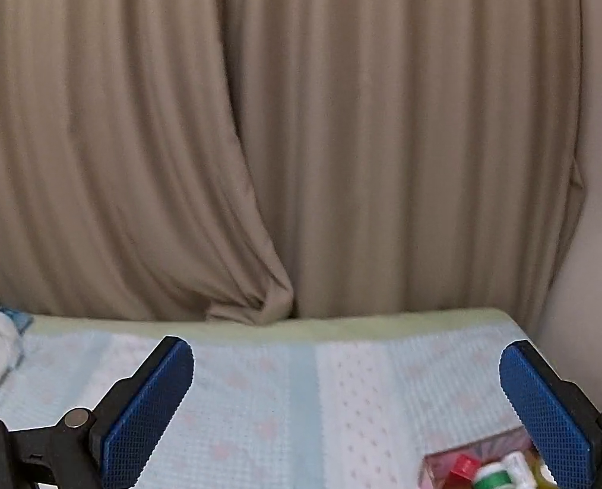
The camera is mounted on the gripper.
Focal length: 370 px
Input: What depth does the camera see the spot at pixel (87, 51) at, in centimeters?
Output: 69.4 centimeters
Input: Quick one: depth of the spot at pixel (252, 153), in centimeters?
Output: 83.5 centimeters
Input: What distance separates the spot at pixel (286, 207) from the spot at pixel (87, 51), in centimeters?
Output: 66.3 centimeters
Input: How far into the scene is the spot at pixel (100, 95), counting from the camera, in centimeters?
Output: 75.0 centimeters
